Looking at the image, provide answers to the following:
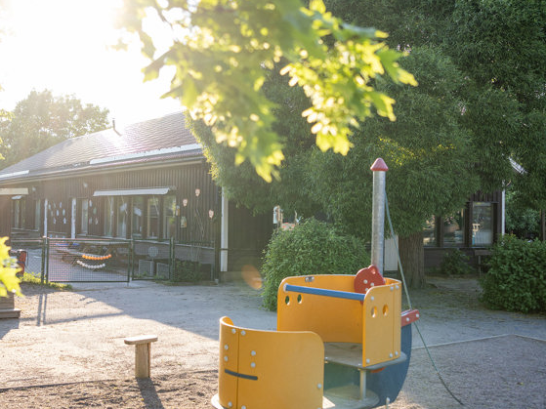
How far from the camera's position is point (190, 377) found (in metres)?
6.15

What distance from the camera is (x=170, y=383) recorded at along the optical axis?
232 inches

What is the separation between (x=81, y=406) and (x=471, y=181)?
873 centimetres

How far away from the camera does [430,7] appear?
12.3 m

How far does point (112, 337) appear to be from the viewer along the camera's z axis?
792 centimetres

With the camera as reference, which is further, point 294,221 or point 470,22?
point 294,221

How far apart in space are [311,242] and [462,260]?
10.6m

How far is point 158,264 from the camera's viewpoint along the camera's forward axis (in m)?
15.2

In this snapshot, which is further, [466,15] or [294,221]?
[294,221]

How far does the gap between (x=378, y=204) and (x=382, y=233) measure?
0.95 ft

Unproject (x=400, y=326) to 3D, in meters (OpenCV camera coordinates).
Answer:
(1.06, 1.03, 5.17)

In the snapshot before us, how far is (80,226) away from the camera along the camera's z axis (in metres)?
22.6

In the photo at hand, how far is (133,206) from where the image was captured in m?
19.2

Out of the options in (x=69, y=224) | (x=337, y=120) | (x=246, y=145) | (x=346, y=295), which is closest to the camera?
(x=246, y=145)

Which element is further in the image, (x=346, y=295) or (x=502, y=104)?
(x=502, y=104)

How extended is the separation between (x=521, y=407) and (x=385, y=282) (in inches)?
64.0

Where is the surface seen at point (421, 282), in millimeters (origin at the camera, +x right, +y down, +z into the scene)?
(3576, 1905, 15040)

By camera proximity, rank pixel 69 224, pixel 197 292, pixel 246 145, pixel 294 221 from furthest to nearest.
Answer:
pixel 69 224, pixel 294 221, pixel 197 292, pixel 246 145

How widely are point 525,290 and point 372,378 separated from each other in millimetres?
7644

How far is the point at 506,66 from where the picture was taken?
1139cm

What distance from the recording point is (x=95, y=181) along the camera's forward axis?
21.7 meters

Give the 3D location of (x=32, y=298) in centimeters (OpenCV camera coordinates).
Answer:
(-474, 186, 1127)

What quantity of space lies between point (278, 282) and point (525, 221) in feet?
91.9
